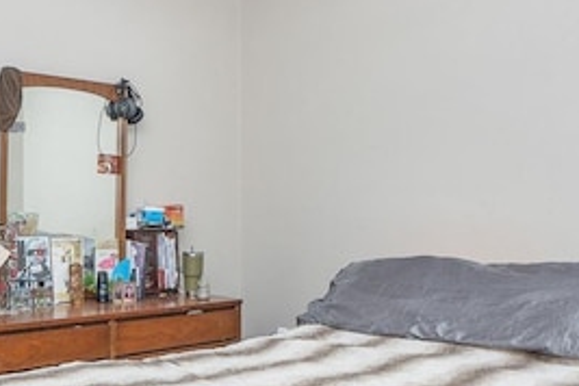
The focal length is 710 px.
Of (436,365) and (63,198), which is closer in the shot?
(436,365)

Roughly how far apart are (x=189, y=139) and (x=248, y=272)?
794 mm

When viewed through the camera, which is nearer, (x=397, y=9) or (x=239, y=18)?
(x=397, y=9)

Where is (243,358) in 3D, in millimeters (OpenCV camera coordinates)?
(-137, 486, 2057)

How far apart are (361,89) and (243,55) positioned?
34.9 inches

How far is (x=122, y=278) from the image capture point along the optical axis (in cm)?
320

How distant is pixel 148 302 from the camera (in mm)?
3199

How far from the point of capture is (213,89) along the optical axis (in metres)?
3.86

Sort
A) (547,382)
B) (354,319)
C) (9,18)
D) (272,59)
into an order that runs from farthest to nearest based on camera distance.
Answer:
1. (272,59)
2. (9,18)
3. (354,319)
4. (547,382)

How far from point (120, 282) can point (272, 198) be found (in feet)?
3.22

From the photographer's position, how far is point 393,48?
3.25 metres

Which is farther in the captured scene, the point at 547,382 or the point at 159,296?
the point at 159,296

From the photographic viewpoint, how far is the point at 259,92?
3868mm

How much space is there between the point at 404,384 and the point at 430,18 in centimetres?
184

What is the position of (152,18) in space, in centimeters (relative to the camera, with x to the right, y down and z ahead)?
(-70, -88, 360)

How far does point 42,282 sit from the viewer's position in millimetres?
2931

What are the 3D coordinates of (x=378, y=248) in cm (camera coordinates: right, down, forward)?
(40, 26, 328)

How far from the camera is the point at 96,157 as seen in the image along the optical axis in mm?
3337

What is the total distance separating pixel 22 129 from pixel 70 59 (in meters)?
0.42

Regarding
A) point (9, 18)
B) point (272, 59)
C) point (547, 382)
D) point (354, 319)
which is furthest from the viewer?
point (272, 59)

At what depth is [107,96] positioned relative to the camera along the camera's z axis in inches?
133

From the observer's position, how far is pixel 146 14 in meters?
3.57

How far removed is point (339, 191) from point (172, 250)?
2.87ft
